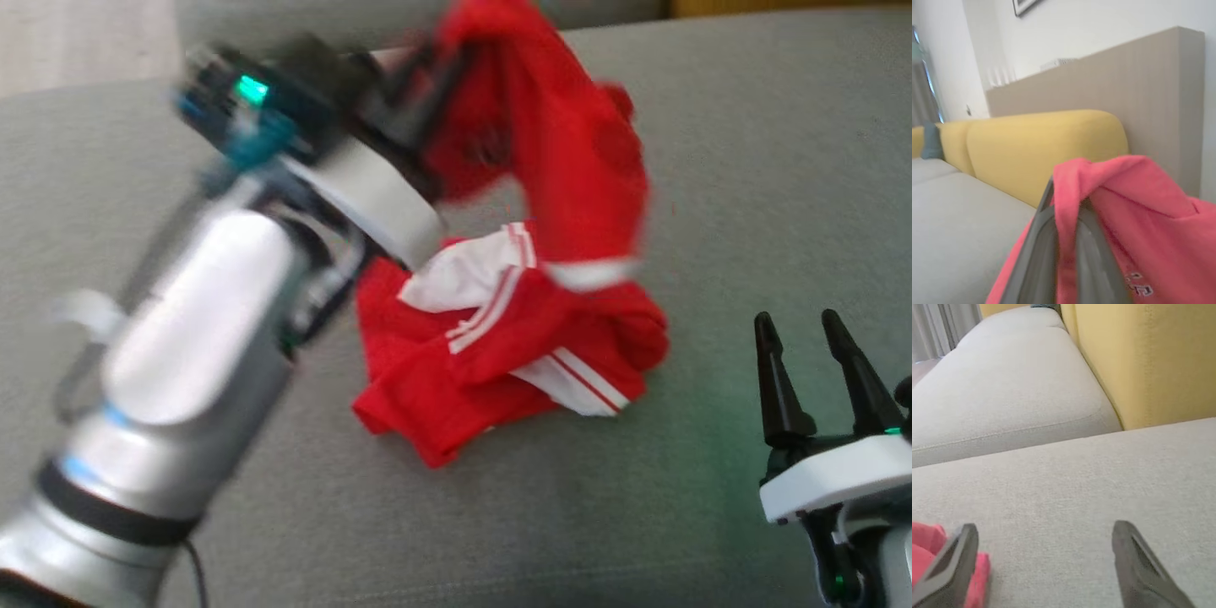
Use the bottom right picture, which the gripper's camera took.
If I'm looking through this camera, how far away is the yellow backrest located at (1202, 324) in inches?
20.7 in
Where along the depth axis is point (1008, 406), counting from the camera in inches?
27.7 in
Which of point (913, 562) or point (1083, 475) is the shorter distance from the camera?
point (913, 562)
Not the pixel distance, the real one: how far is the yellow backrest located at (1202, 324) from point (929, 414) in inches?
21.3 in
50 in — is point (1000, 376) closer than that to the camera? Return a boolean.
true
